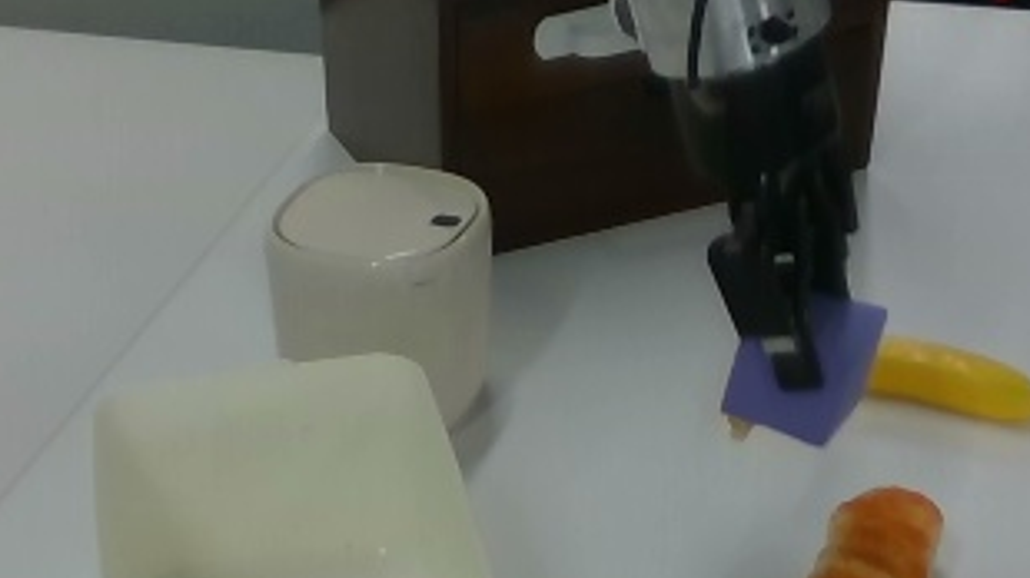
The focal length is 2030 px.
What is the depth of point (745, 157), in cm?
97.0
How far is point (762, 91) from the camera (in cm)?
95.0
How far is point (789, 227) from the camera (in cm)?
99.7
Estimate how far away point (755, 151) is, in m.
0.97
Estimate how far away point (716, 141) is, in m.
0.97
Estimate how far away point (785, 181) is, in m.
0.99
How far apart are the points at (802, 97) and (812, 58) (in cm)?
1.9
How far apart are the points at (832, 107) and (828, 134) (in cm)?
1.3
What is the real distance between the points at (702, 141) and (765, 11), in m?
0.07
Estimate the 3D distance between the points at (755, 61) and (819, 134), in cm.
5.6
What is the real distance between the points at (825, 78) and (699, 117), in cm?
6.3
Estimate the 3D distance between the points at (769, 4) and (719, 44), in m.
0.03
